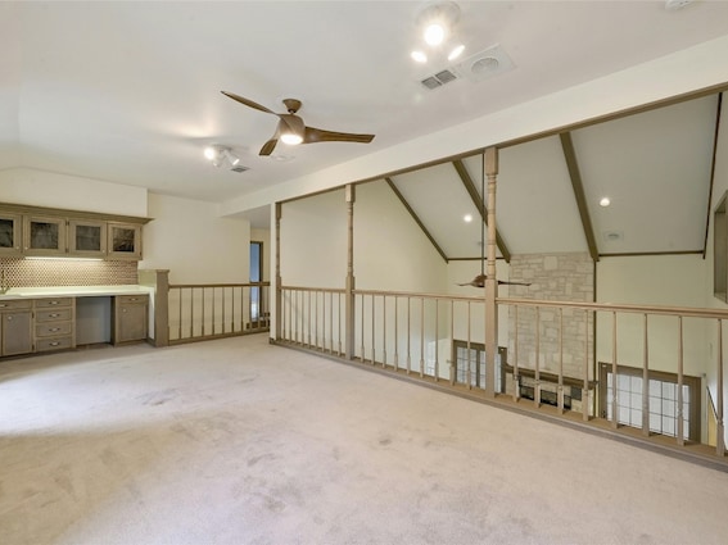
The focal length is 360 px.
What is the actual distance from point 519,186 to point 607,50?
3.16 meters

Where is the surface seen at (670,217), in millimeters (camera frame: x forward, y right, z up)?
(5086, 4356, 781)

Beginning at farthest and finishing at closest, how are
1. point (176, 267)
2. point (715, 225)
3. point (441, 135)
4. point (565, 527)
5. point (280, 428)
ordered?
point (176, 267), point (715, 225), point (441, 135), point (280, 428), point (565, 527)

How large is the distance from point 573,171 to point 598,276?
272 centimetres

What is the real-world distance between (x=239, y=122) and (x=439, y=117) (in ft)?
6.14

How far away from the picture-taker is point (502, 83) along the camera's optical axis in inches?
108

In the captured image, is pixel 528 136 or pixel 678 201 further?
pixel 678 201

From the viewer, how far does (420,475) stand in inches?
82.6

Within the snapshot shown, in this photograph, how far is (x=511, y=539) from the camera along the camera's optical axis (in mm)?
1612

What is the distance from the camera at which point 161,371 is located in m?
4.29

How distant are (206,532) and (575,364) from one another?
22.2ft

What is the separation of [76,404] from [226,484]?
2.14 metres

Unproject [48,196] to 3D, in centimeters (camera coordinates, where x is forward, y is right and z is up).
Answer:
(518, -450, 108)

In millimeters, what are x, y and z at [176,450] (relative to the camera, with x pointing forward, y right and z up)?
(2401, -1241, -1183)

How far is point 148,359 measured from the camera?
15.9ft

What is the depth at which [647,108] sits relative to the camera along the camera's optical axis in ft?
8.33

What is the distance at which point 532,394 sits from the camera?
7.34m

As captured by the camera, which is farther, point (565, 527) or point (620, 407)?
point (620, 407)

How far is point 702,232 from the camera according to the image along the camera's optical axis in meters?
5.23

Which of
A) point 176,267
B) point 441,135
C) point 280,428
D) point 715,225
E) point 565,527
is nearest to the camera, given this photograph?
point 565,527

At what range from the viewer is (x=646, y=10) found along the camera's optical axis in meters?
1.99

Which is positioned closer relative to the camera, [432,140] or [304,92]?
[304,92]

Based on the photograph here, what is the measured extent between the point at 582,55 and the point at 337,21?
165cm
